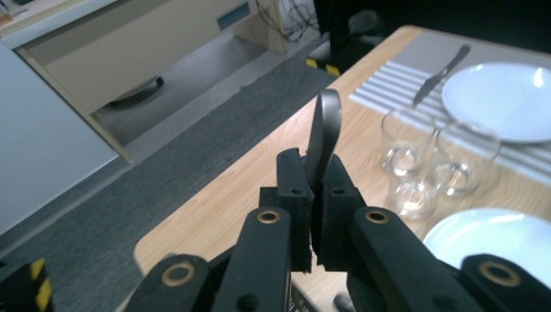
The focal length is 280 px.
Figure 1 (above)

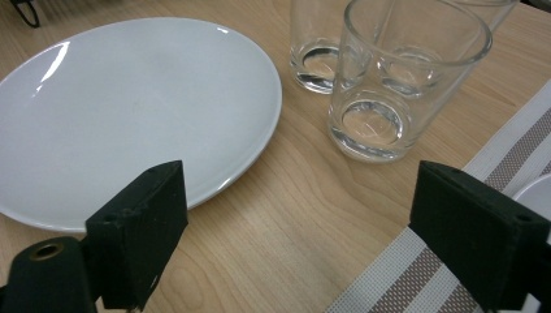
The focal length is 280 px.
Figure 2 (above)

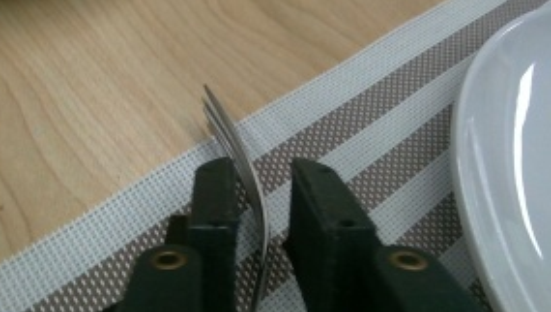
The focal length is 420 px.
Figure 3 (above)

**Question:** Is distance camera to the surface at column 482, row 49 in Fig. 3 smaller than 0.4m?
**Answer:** Yes.

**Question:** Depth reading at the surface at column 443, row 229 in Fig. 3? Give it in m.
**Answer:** Around 0.136m.

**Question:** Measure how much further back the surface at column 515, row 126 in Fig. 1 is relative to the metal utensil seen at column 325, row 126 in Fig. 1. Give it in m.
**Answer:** Around 0.382m.

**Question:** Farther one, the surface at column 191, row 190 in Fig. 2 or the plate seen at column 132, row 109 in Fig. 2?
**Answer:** The plate seen at column 132, row 109 in Fig. 2.

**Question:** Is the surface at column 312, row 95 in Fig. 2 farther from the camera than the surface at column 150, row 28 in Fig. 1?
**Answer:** No.

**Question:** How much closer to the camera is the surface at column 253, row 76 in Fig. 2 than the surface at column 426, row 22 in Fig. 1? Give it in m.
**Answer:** 0.896m.

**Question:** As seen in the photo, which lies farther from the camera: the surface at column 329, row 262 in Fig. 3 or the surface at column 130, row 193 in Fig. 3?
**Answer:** The surface at column 130, row 193 in Fig. 3.

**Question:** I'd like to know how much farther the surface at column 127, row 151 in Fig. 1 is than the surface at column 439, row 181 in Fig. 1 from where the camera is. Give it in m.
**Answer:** Around 1.156m.

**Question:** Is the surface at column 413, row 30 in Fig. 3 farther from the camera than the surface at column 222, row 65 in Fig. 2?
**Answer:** No.

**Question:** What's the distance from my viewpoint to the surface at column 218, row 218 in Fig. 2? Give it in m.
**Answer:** Around 0.170m.

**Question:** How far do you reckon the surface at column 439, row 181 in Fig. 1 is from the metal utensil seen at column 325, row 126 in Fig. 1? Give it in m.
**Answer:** Around 0.389m.

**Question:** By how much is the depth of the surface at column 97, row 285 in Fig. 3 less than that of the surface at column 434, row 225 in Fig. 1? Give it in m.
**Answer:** 0.286m.

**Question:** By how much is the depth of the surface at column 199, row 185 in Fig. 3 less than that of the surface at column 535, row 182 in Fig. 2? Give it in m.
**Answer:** 0.079m.

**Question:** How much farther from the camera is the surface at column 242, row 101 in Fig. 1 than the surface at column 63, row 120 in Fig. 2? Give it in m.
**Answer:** 1.423m.

